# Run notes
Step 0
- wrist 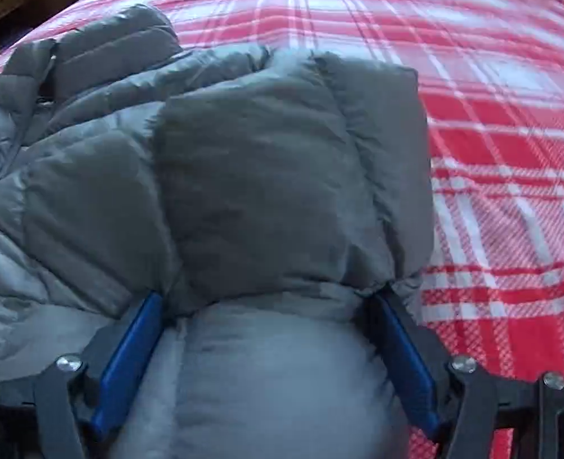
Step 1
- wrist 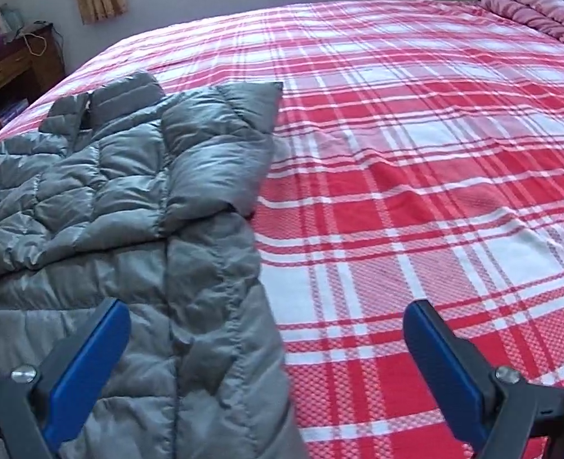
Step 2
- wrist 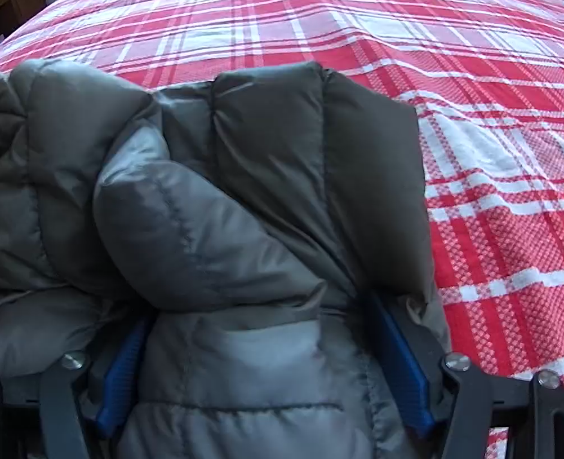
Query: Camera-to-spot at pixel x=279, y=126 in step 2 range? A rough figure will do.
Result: 0.11 m.
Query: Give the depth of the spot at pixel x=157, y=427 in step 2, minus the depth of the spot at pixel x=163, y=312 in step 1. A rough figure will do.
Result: -0.11 m.
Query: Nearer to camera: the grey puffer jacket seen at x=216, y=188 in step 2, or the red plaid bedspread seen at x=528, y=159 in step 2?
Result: The grey puffer jacket.
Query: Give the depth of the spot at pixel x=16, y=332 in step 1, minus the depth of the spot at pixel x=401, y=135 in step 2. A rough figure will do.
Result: 0.06 m.
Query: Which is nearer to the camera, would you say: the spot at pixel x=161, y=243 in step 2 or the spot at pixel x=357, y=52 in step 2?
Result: The spot at pixel x=161, y=243 in step 2.
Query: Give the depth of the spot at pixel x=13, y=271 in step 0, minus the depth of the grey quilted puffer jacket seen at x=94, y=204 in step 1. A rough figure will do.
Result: -0.12 m.
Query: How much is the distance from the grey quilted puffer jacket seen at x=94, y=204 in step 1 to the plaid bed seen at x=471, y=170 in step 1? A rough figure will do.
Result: 0.31 m.
